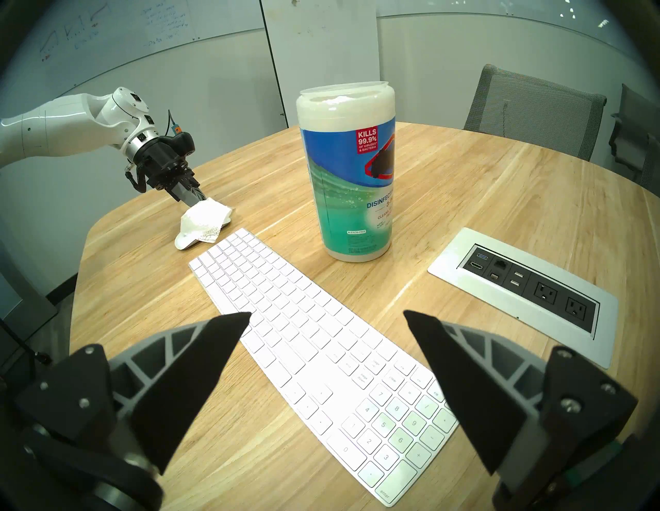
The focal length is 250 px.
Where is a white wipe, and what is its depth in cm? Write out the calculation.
Pixel: (202, 222)
Edge pixels: (182, 249), (218, 202)
Apparent size = √((218 − 182)² + (249 − 202)²) = 59 px
Physical size ≈ 11.2 cm
Depth = focal length × physical size / apparent size = 250 × 11.2 / 59 = 47.5 cm
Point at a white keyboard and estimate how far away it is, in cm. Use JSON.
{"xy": [367, 400], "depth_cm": 21.9}
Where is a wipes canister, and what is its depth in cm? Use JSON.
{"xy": [347, 119], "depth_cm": 23.0}
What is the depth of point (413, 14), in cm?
185.2
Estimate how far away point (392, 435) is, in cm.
19.4
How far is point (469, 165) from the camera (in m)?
0.537
